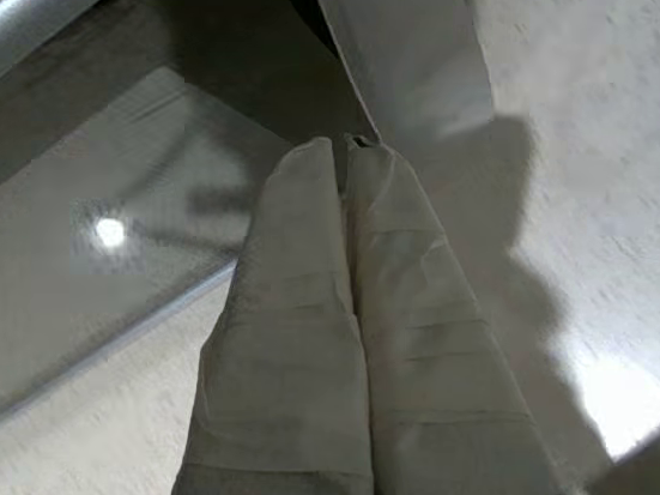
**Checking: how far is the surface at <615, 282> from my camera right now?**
Approximately 35.0 centimetres.

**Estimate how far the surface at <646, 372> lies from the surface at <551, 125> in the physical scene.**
Approximately 11.5 centimetres.

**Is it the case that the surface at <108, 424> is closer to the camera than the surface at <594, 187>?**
Nope.

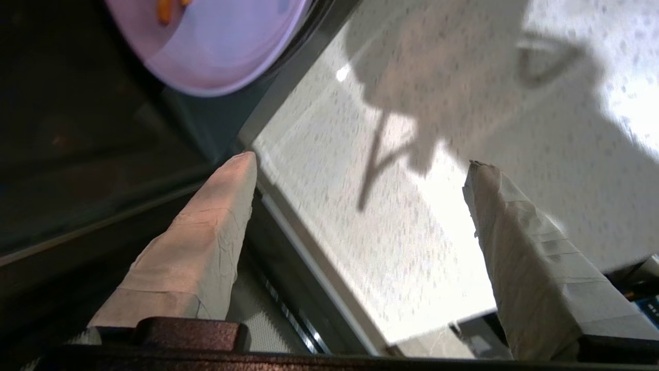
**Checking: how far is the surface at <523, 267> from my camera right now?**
Approximately 8.9 centimetres.

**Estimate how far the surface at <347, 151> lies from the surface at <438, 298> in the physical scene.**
Approximately 14.3 centimetres.

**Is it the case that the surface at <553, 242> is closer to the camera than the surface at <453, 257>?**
Yep.

